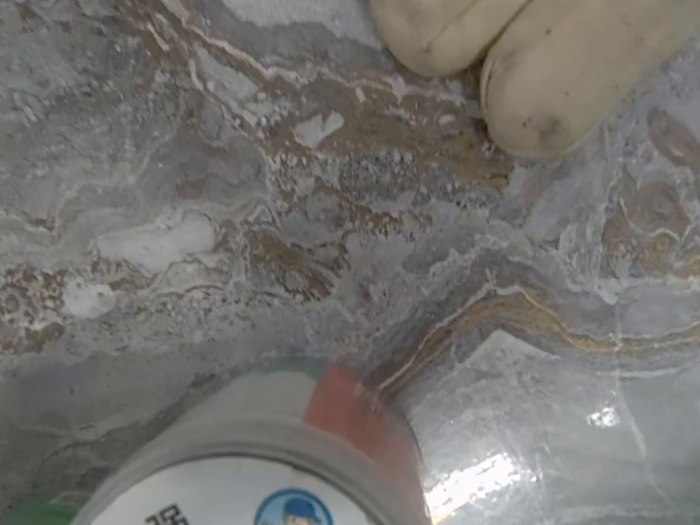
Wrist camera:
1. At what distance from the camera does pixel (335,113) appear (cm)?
21.4 centimetres, roughly.
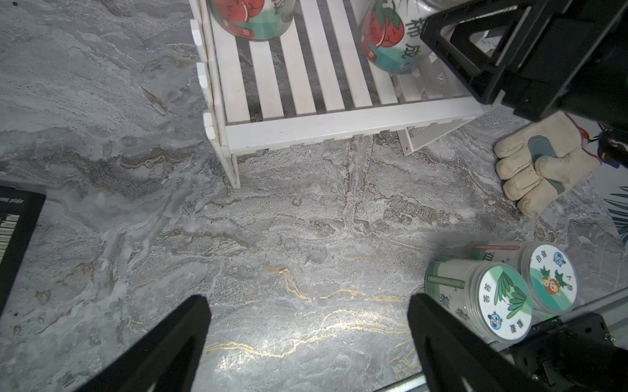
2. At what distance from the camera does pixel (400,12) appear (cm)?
20.0 centimetres, roughly.
